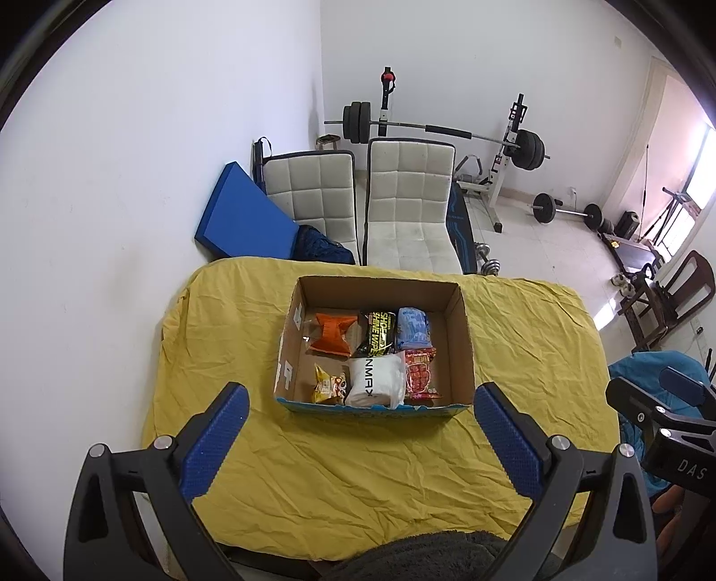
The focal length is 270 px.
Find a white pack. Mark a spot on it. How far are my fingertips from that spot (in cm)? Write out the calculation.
Where the fingertips would meet: pixel (359, 377), depth ≈ 13.1 cm
White pack: pixel (376, 378), depth ≈ 46.1 cm
Forward = object depth − fingertip depth = 46.1 − 13.1 = 33.0 cm
Right of the fingertips ≈ 2.9 cm
Down from the fingertips ≈ 9.0 cm
Distance = √(forward² + right² + down²) = √(33.0² + 2.9² + 9.0²) = 34.3 cm
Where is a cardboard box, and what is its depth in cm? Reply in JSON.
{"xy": [334, 295], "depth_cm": 57.5}
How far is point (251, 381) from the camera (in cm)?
50.2
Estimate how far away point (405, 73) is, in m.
1.411
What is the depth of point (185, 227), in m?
0.590
